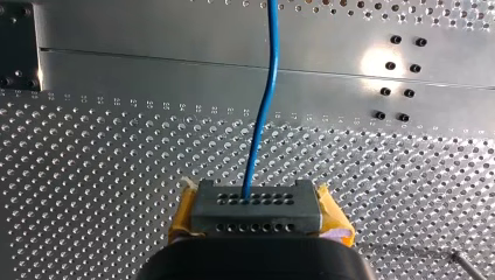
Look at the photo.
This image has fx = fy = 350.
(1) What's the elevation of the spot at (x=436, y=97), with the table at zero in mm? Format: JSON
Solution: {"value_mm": 0}
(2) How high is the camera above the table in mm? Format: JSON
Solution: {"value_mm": 433}
